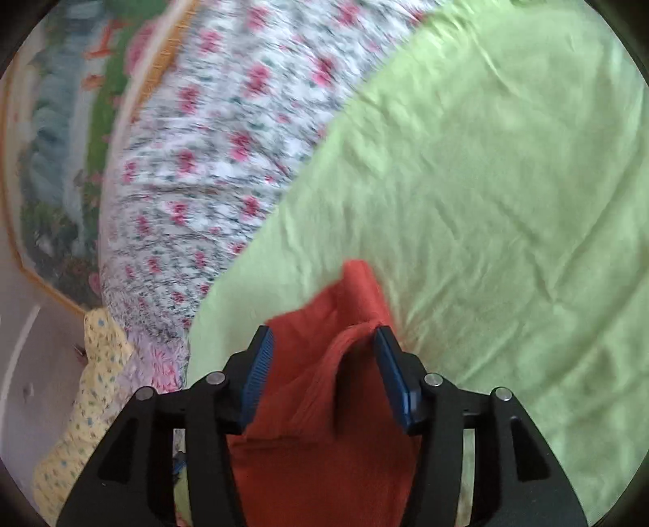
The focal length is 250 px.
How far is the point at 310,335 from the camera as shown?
0.232 metres

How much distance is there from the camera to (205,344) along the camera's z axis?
515 millimetres

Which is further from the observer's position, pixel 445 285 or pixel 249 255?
pixel 249 255

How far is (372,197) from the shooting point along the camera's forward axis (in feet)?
0.756

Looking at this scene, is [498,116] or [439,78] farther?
[439,78]

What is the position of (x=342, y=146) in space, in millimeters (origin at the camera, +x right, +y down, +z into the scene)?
(25, -158, 294)

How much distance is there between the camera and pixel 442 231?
0.147 metres

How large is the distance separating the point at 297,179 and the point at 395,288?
10.54 inches

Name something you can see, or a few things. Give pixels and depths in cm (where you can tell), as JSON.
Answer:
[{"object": "green sheet", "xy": [487, 183], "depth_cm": 12.5}, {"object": "yellow patterned cloth", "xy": [89, 385]}, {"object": "floral pink-and-white bedcover", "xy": [203, 162], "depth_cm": 34.3}, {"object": "orange garment", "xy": [325, 365]}]

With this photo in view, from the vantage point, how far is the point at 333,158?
12.02 inches

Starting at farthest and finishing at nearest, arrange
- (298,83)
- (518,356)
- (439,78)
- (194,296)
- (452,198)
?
(194,296)
(298,83)
(439,78)
(452,198)
(518,356)

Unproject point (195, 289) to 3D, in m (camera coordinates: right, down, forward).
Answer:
(-0.305, 0.046, 0.546)

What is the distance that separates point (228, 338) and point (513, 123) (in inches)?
19.28

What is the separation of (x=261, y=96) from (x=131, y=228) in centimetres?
37.3

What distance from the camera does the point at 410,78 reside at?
0.223 m

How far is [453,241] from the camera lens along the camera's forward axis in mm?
137

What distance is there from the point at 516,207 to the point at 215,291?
550 mm

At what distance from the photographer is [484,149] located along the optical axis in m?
0.133
